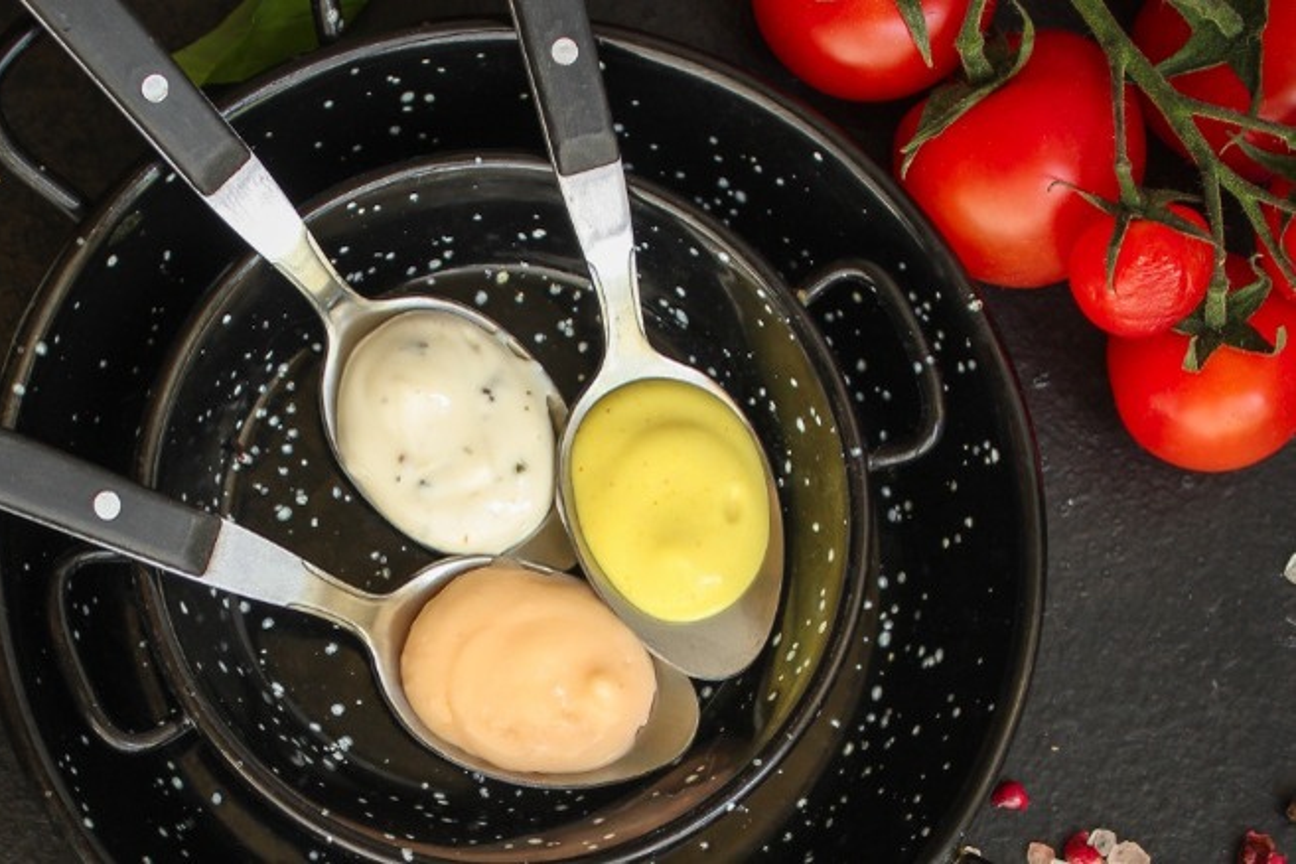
The true width of the red tomato at (1024, 164) is 4.9 cm.
To grasp the tomato calyx at (1229, 322), the gripper must open about 2.1 cm.
Based on the photo, the length of the stainless steel spoon neck at (608, 251) is estimated at 3.6 cm.
